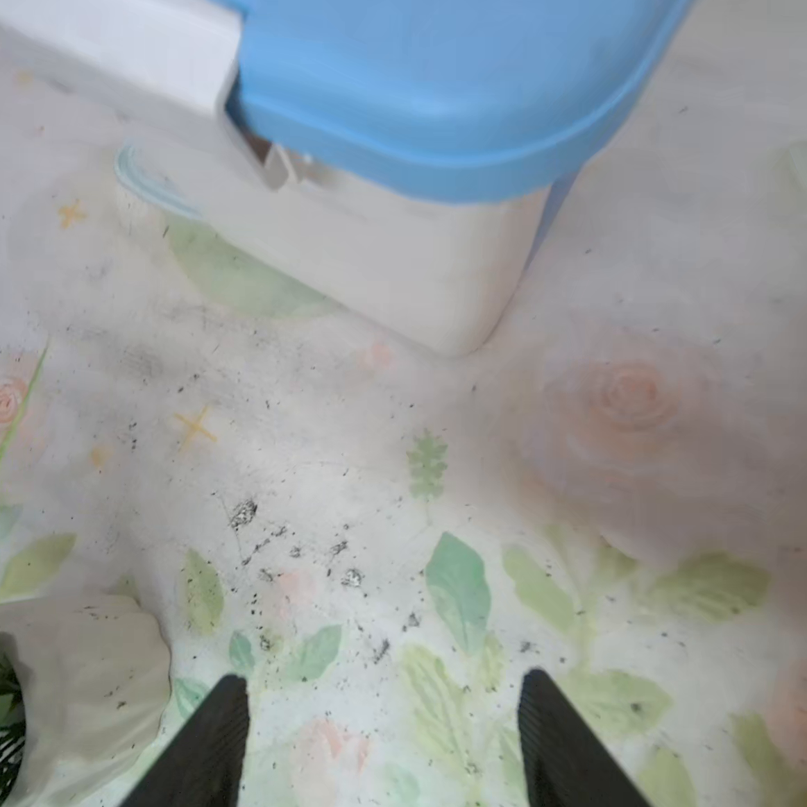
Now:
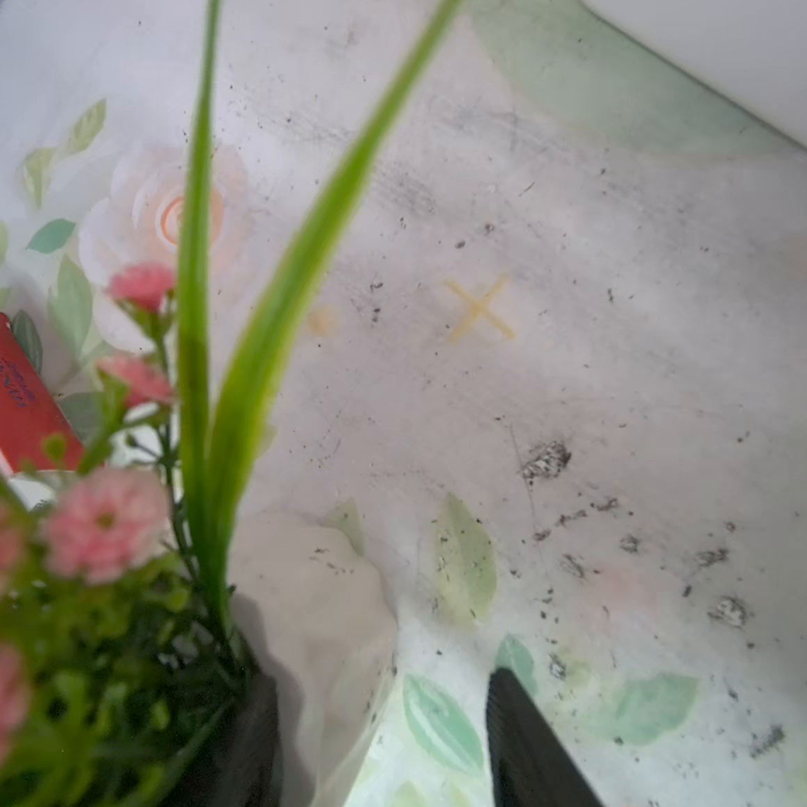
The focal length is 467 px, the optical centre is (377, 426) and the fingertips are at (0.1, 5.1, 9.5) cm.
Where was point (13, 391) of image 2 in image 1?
out of view
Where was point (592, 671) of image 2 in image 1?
[284, 639]
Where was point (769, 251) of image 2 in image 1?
[345, 363]
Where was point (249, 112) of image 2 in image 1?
[41, 327]
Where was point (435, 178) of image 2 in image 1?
[161, 351]
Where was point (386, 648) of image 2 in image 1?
[165, 666]
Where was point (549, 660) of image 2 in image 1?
[260, 640]
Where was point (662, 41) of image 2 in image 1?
[264, 262]
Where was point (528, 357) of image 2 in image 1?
[226, 451]
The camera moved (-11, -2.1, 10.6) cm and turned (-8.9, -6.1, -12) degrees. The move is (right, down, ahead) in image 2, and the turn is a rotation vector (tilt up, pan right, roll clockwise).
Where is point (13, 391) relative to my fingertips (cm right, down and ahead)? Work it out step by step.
Same point in image 1: out of view, so can't triangulate
Estimated depth ≈ 20.3 cm
Right of the camera = (x - centre x) · depth / focal length = (13 - 377) · 20.3 / 467 = -15.8 cm
Down from the camera = (y - centre y) · depth / focal length = (391 - 426) · 20.3 / 467 = -1.5 cm
From the fingertips = (right, down, depth) - fingertips = (-15.8, -1.5, 20.3) - (0.1, 5.1, 9.5) = (-15.9, -6.6, 10.8) cm
Between the fingers? no
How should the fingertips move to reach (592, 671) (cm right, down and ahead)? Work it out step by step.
Same point in image 1: (284, 639)
Lens distortion: small
Corrected for the turn = (284, 639) rotated by (8.9, 6.1, 12) degrees = (306, 537)
Disparity in x = 306 - 592 = -286 px
Pixels from centre = 306 - 377 = -71 px
Depth = (focal length · move right - pixels from centre · move ahead) / disparity = (467 · (-11) - (-71) · 10.6) / (-286) = (-5137 - (-752.6)) / (-286) = -4384.4 / (-286) = 15.3 cm
Right of the camera ≈ 7.1 cm
Down from the camera ≈ 7.5 cm
From the fingertips = (right, down, depth) - fingertips = (7.1, 7.5, 15.3) - (0.1, 5.1, 9.5) = (7.0, 2.4, 5.8) cm
Between the fingers? no
